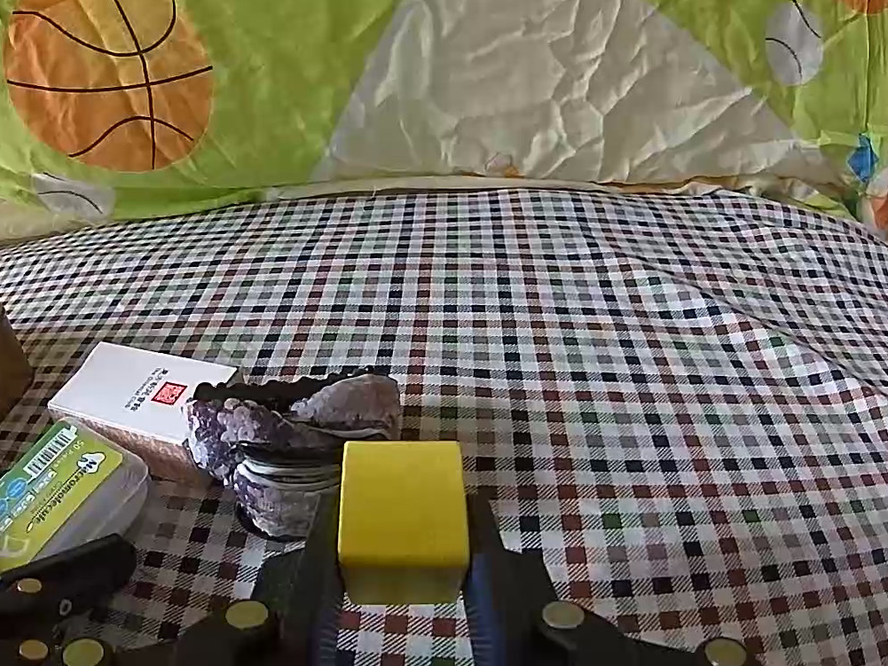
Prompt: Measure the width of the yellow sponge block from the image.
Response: About 0.024 m, judging by the image.

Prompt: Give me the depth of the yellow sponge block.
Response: About 0.098 m.

